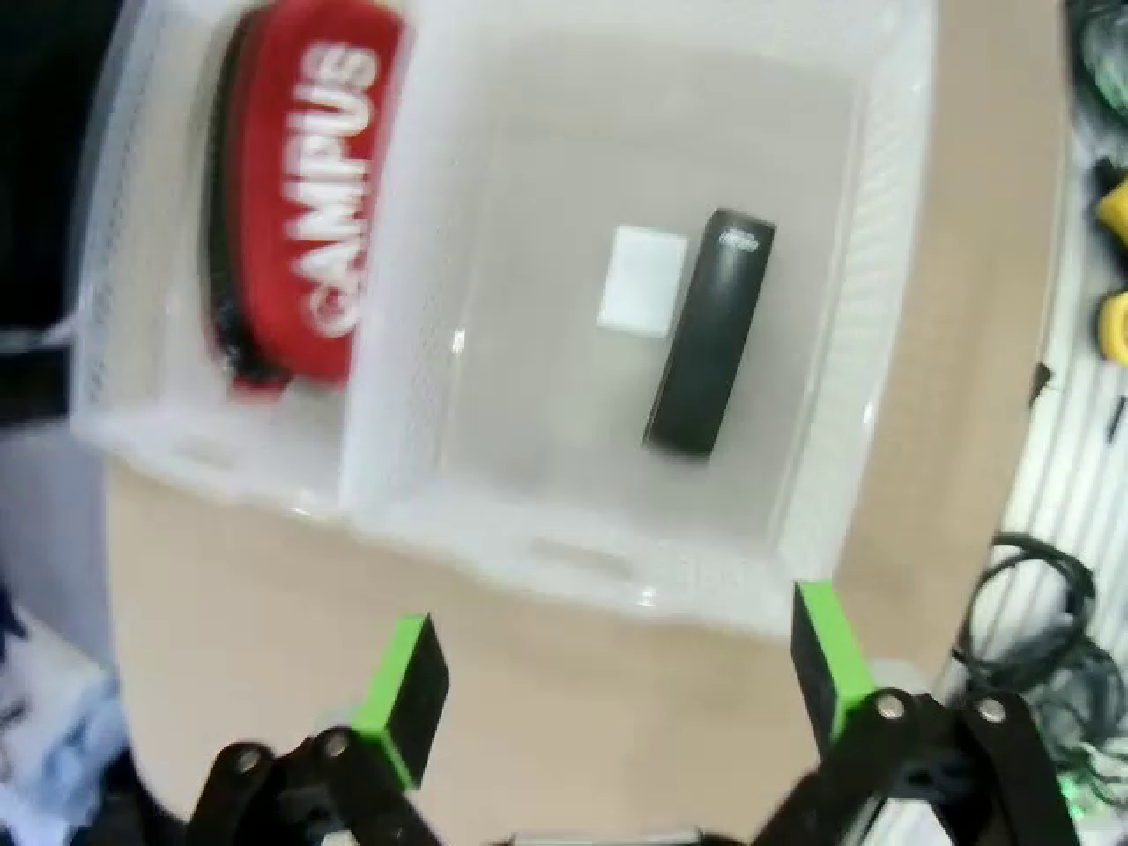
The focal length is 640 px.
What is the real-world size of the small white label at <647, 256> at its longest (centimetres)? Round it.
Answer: 5 centimetres
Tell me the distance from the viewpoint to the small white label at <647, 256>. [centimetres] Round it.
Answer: 31 centimetres
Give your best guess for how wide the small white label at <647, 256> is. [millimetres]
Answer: 36 millimetres
